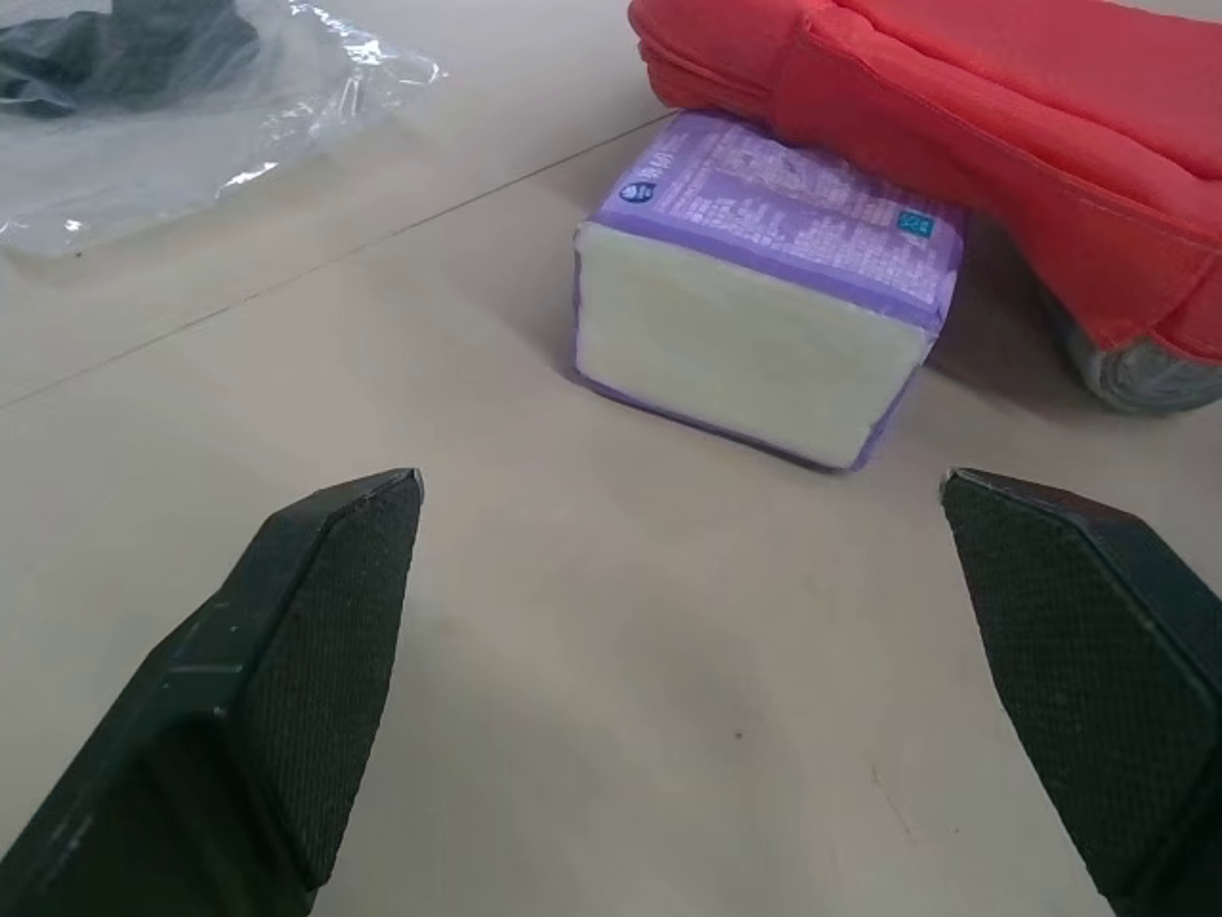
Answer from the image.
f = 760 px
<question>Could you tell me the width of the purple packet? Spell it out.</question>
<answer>Nine centimetres</answer>
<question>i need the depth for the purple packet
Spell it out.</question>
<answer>Eighteen centimetres</answer>
